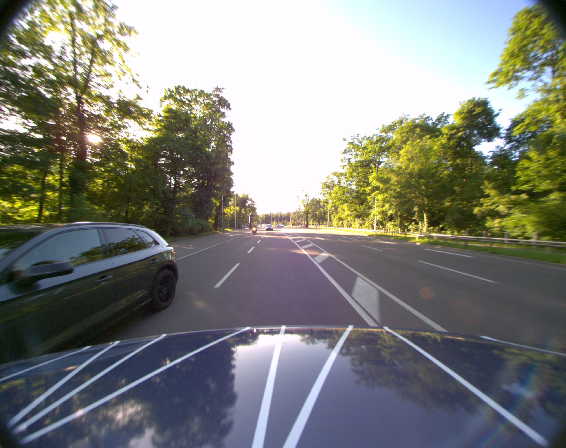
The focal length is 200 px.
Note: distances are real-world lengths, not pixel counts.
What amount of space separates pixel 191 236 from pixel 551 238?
97.0ft

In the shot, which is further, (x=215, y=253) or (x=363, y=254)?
(x=215, y=253)

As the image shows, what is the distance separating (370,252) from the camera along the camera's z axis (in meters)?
10.7

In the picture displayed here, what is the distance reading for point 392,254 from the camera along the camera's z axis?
32.7 ft

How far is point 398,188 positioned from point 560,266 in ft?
70.3

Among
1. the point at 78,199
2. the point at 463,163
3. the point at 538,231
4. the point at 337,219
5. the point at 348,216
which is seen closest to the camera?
the point at 78,199

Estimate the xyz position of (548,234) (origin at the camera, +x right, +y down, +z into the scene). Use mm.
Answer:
(14823, 469, 11148)

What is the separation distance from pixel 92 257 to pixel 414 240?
746 inches

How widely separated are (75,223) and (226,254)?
25.4 feet

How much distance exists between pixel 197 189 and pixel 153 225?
6.72 metres

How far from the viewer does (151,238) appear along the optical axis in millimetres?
4027

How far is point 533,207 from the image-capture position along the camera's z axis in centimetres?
1299

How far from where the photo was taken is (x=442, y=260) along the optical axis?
8.43m

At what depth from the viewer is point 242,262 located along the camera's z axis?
28.9 ft

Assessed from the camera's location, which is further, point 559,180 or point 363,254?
point 559,180

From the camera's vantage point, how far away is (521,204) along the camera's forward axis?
13.9m

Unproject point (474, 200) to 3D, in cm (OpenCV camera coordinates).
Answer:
(1590, -214, 1656)

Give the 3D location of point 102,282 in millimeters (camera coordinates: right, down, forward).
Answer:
(-2323, 719, 2547)

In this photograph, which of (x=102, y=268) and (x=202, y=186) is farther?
(x=202, y=186)

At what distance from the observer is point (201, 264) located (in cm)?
861

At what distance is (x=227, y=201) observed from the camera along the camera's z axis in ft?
132

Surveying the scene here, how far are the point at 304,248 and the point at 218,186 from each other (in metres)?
19.1

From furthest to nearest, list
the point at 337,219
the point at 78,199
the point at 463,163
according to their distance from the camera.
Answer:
the point at 337,219
the point at 463,163
the point at 78,199
